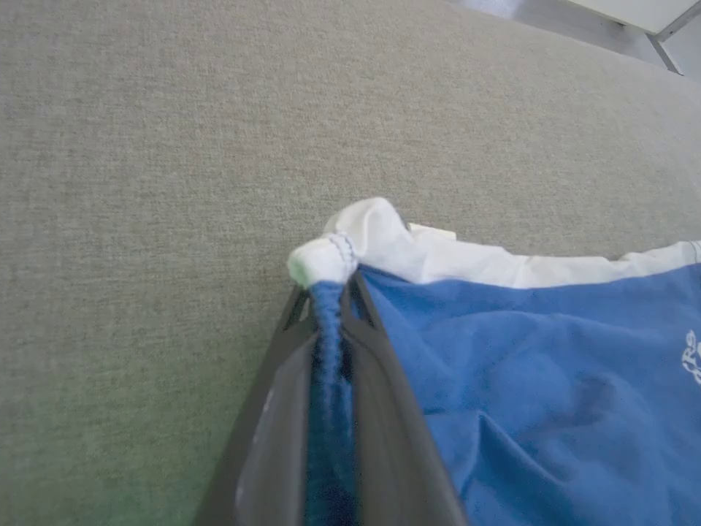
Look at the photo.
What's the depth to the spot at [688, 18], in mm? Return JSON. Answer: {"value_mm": 1195}
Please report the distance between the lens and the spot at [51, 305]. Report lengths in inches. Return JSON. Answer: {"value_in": 3.8}
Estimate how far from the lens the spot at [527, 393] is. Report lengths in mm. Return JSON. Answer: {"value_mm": 143}
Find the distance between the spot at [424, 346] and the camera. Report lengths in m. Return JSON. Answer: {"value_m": 0.131}
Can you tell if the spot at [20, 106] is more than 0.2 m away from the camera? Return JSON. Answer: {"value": false}
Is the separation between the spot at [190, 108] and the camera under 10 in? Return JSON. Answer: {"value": true}
